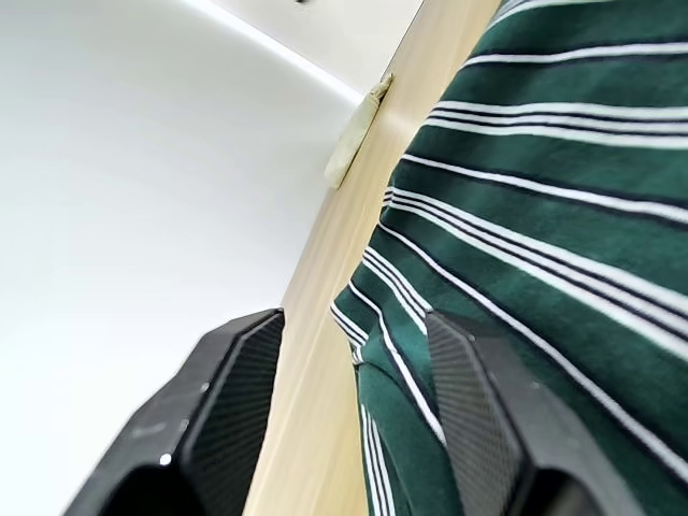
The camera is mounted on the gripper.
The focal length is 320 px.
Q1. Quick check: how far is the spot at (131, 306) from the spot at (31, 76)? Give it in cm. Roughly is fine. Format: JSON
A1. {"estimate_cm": 45}

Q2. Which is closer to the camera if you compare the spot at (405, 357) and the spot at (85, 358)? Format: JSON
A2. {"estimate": "spot at (405, 357)"}

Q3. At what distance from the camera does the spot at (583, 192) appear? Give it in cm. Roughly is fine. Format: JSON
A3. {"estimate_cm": 9}

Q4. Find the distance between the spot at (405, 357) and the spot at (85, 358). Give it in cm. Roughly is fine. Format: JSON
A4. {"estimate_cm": 58}

